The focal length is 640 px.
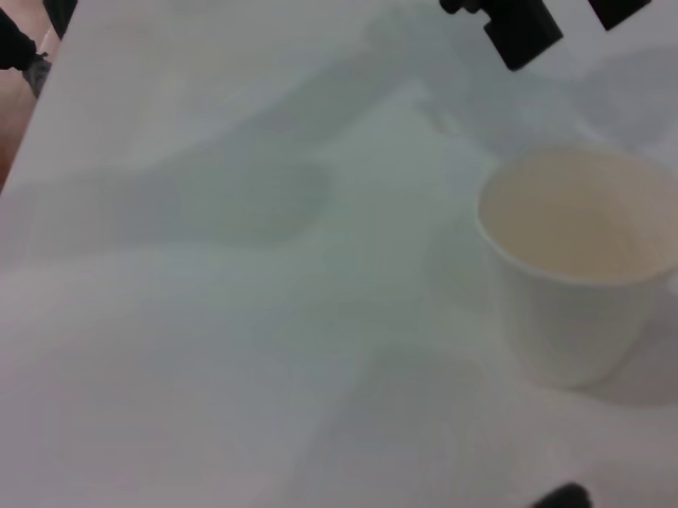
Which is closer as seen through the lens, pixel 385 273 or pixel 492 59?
pixel 385 273

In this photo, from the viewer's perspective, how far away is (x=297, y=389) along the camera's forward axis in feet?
0.969

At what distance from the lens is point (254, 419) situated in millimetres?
288

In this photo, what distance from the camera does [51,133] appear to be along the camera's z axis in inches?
18.58

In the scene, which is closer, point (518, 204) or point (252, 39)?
point (518, 204)

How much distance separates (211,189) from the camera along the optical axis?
40.2 cm

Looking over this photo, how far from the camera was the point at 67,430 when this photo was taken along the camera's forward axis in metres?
0.298

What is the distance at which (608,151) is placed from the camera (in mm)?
253

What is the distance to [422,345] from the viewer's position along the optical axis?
0.302 meters

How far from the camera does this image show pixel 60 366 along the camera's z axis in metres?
0.324

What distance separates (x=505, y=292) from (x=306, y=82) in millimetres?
280

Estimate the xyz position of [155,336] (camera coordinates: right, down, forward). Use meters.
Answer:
(-0.097, 0.041, 0.329)

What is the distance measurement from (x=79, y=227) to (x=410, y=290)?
0.211 meters

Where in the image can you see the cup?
(577, 254)

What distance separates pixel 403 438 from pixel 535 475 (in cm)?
5.4

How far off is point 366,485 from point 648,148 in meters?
0.249

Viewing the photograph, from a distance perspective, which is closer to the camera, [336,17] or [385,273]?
[385,273]

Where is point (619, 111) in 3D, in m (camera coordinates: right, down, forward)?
(0.166, -0.088, 0.393)
